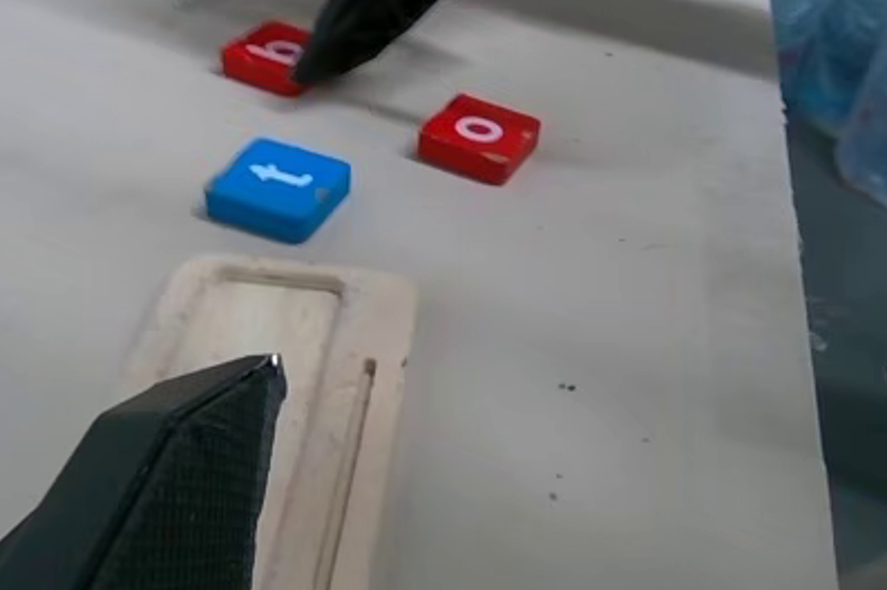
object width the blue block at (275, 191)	0.030 m.
